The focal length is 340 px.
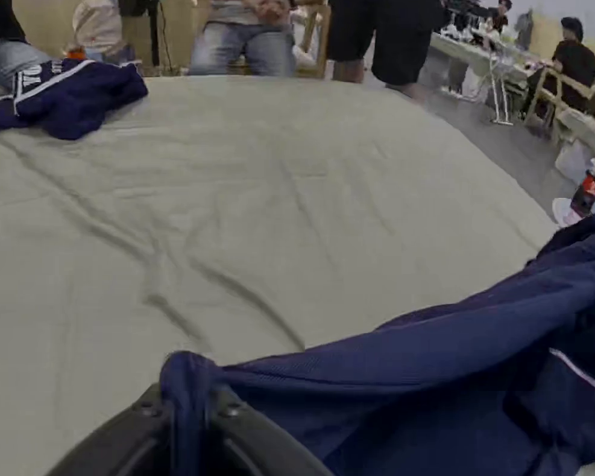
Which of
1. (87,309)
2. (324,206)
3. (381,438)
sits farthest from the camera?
(324,206)

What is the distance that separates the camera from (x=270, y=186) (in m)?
0.49

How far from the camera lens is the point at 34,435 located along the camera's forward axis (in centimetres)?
18.2

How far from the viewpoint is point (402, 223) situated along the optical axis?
1.620 feet

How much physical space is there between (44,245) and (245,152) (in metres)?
0.35

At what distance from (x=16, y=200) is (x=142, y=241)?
0.23 meters

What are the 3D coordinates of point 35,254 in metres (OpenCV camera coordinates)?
(-0.296, 0.020, 0.309)

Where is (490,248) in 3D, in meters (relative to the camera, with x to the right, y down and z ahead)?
(0.309, 0.015, 0.501)

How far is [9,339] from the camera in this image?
9.07 inches

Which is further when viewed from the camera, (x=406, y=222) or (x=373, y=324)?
(x=406, y=222)

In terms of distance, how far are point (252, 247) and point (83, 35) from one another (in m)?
1.62

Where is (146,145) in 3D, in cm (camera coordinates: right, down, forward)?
(-25.0, -16.2, 52.9)

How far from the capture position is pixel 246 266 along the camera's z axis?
36.9cm

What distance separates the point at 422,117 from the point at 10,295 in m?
1.01

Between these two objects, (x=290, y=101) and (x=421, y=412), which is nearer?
(x=421, y=412)

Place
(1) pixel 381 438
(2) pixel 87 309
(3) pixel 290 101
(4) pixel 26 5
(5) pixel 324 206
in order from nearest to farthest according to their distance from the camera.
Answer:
(1) pixel 381 438 < (2) pixel 87 309 < (5) pixel 324 206 < (3) pixel 290 101 < (4) pixel 26 5

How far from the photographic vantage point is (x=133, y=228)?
14.74 inches

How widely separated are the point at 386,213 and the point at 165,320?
0.34m

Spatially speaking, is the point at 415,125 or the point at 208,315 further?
the point at 415,125

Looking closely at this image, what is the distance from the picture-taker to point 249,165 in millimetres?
530

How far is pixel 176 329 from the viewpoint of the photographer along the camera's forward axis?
29.3 cm

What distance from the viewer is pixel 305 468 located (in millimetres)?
67

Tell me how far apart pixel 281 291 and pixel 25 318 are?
0.27 meters
